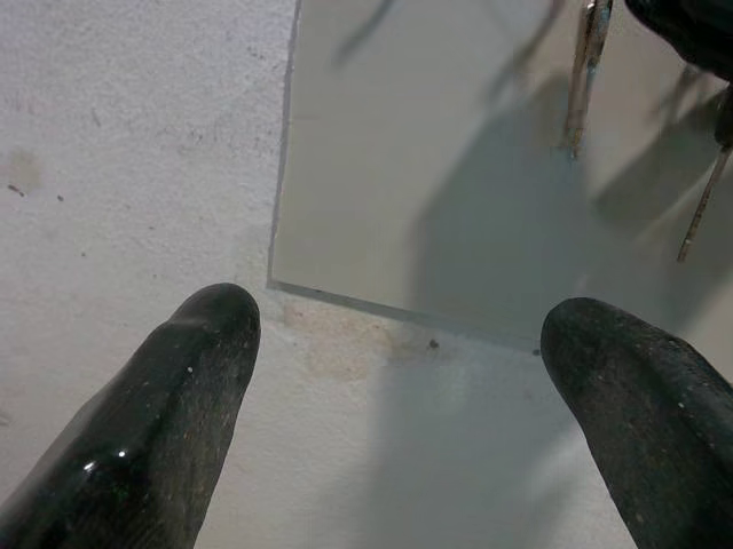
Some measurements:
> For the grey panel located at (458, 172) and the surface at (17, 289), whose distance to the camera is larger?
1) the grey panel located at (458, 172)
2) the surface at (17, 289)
2) the surface at (17, 289)
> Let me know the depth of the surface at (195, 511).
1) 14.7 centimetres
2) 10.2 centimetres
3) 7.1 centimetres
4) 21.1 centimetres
3) 7.1 centimetres
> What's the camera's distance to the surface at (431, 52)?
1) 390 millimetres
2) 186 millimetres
2) 186 millimetres
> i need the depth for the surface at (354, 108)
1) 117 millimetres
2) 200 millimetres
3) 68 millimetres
2) 200 millimetres
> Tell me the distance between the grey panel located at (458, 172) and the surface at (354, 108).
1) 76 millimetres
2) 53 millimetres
2) 53 millimetres
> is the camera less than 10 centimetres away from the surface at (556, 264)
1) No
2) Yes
1) No
